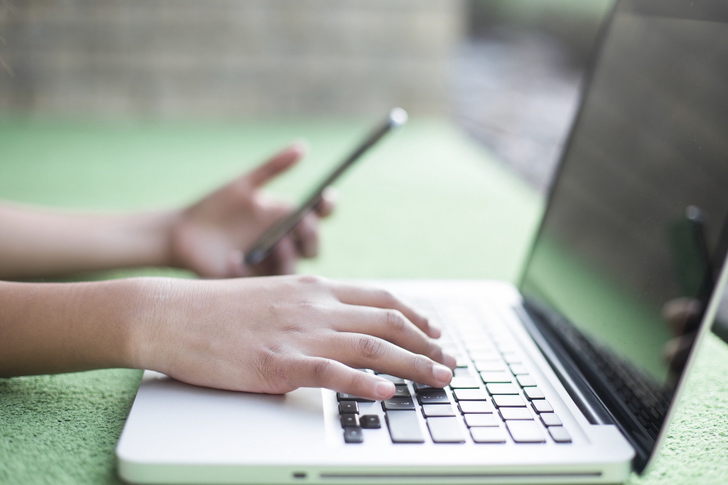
Question: closest to cam between the laptop hinge and the smartphone at [315, 195]? Answer in JSON.
Answer: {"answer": "laptop hinge"}

Question: How long is it, the smartphone at [315, 195]? Report lengths in mm. Answer in JSON.
Answer: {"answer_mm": 149}

Question: What's the camera depth reading for the laptop keyboard? Report lengths in mm. Answer in JSON.
Answer: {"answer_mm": 407}

